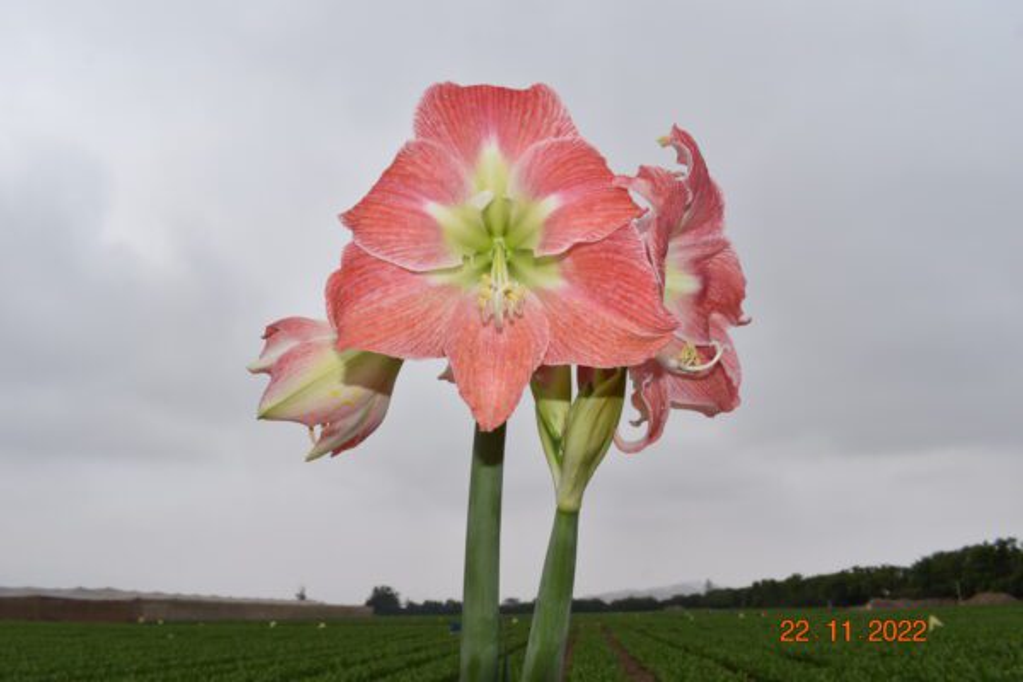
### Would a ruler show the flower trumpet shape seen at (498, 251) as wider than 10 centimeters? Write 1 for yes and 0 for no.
1

